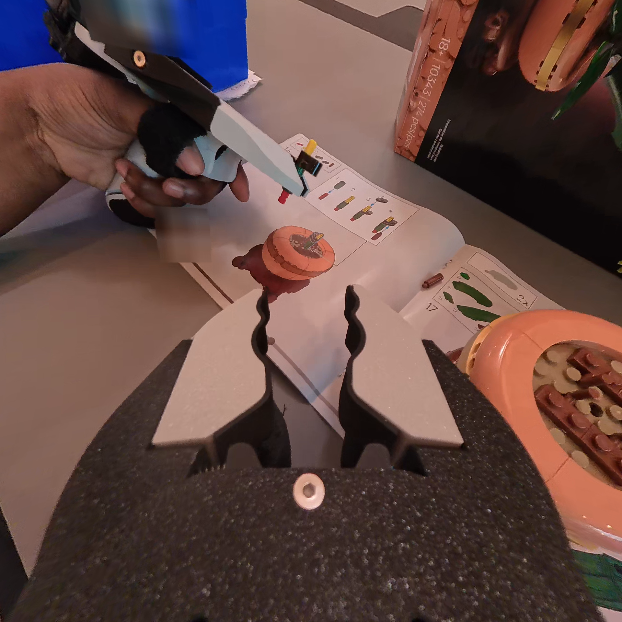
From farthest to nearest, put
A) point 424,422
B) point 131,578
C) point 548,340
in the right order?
point 548,340, point 424,422, point 131,578

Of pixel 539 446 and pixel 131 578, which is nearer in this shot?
pixel 131 578

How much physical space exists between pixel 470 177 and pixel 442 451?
25.0 centimetres

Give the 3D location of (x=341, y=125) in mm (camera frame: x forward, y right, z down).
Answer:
(278, 32, -197)

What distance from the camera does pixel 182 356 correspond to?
0.276 ft

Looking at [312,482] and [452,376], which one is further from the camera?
[452,376]

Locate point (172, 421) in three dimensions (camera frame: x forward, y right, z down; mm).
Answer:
(65, -35, 28)

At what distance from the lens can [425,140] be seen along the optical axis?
0.234 meters

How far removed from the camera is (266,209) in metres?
0.222

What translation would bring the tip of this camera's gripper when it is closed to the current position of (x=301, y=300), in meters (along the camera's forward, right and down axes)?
(0.038, -0.005, 0.003)

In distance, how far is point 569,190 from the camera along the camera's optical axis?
0.187m

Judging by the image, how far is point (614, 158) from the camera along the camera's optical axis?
163 mm

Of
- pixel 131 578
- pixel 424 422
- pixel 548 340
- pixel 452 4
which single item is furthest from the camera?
pixel 452 4

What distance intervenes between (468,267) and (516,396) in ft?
0.448

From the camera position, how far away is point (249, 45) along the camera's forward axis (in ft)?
1.148

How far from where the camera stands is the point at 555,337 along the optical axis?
0.098 metres

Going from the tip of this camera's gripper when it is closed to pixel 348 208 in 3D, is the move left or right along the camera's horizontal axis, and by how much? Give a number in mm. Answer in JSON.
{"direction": "right", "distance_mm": 34}

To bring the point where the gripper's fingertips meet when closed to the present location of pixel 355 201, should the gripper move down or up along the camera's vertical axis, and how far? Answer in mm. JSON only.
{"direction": "up", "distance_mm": 85}

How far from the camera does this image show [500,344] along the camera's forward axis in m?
0.099

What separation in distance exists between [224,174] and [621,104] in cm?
23.8

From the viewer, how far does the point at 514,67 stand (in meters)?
0.168

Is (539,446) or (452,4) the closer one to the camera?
(539,446)

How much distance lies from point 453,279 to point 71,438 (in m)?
0.260

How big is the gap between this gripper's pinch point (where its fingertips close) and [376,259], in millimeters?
80

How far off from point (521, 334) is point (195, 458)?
0.382 feet

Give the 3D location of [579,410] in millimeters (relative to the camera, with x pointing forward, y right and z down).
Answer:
(90, 92, 34)

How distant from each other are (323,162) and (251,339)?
0.223 m
